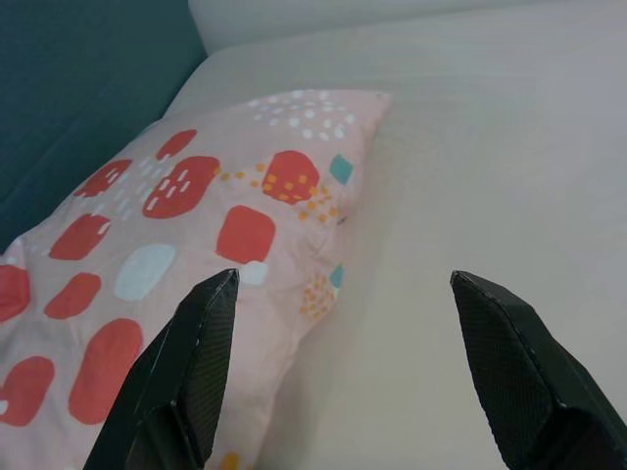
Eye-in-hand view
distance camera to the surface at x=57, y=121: 54.1 centimetres.
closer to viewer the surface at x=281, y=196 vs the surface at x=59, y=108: The surface at x=281, y=196.
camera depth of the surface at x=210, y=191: 39.0 centimetres.
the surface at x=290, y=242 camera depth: 36.8 centimetres.
